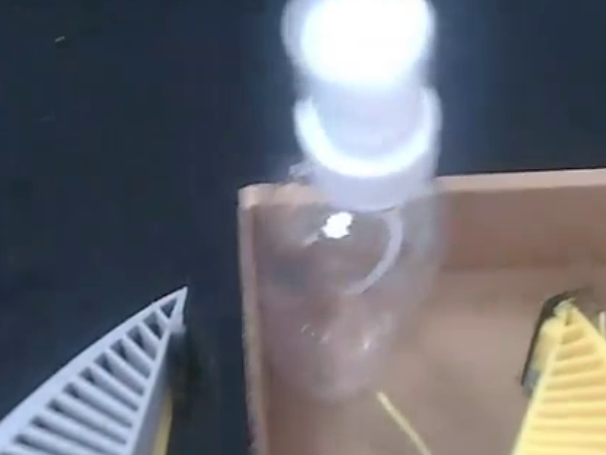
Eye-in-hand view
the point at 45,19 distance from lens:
0.299 metres
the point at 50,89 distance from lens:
0.278 metres
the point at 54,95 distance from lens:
0.276 metres
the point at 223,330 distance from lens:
0.227 metres
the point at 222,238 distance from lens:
0.244 metres
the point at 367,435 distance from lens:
0.213 metres
